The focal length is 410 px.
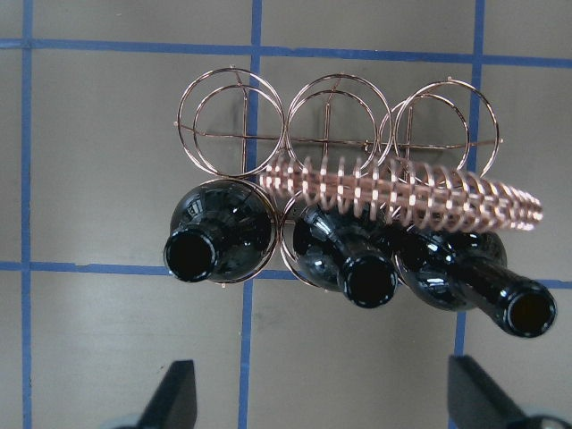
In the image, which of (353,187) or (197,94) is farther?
(197,94)

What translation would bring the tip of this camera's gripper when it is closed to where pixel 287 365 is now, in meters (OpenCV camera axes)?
(-0.015, 0.112, 0.302)

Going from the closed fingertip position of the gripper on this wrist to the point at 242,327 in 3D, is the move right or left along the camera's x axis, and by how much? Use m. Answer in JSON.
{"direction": "left", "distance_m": 0.065}

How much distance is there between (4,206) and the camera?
1.466 ft

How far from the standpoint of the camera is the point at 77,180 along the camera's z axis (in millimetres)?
445

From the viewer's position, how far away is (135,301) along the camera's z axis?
455mm

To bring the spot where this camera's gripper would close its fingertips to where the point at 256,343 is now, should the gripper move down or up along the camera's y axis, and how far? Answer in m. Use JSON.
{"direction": "down", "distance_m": 0.087}

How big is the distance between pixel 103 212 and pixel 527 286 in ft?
1.329

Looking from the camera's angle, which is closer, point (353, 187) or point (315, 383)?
point (353, 187)

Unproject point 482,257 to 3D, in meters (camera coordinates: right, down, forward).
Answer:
(0.118, 0.028, 0.254)

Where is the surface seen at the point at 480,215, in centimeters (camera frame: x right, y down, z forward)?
(6.0, 0.1, 13.1)

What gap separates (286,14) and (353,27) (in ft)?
0.235

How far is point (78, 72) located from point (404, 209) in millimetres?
426

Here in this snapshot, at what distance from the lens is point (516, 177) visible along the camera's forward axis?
447mm

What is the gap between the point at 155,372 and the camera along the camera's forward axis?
461 mm

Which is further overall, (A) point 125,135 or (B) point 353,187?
(A) point 125,135

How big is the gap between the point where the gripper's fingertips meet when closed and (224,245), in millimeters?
93

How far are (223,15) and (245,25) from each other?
0.025 meters

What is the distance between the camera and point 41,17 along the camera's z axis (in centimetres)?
43.1

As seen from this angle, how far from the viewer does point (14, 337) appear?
0.458 meters

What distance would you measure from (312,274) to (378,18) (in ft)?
0.974

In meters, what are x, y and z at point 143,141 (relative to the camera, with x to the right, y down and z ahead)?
(-0.158, -0.075, 0.442)

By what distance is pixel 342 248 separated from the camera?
22.8 cm

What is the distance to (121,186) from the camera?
0.446 m

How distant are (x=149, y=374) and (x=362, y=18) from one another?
1.479ft
